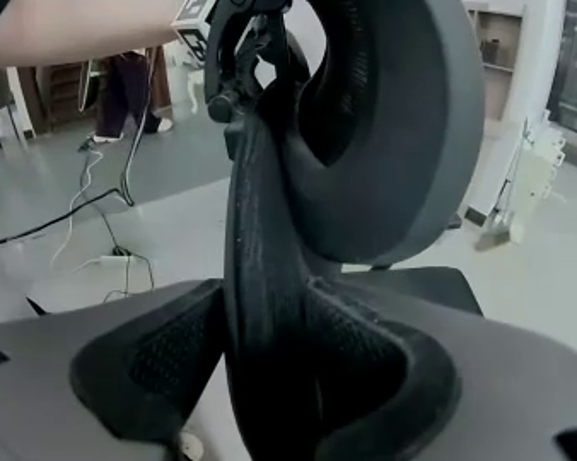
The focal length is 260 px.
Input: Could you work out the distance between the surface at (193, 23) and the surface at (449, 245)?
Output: About 69.1 inches
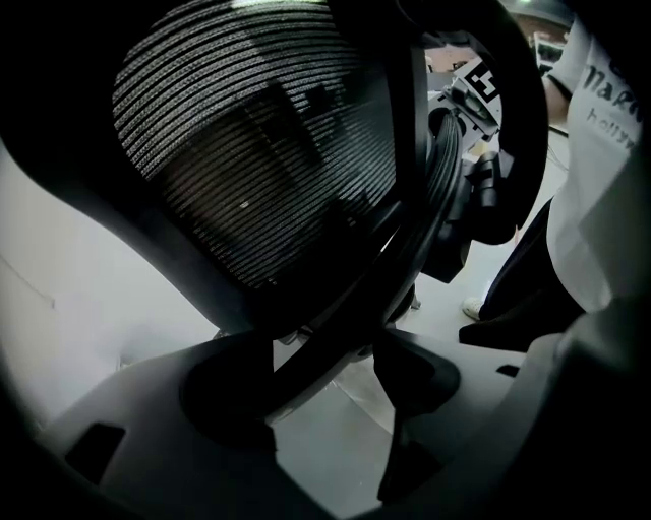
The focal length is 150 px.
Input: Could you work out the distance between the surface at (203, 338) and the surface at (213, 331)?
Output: About 3.8 inches
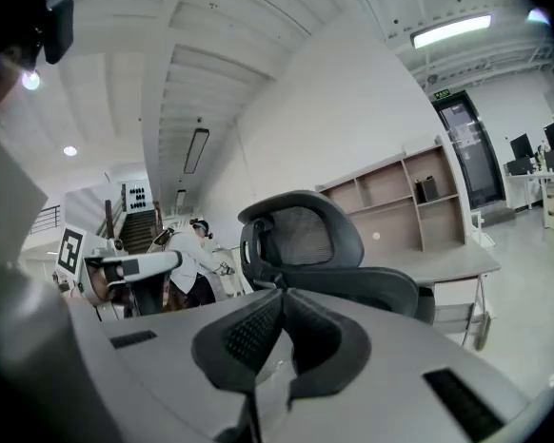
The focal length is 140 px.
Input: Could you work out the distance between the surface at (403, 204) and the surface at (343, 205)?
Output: About 17.1 inches
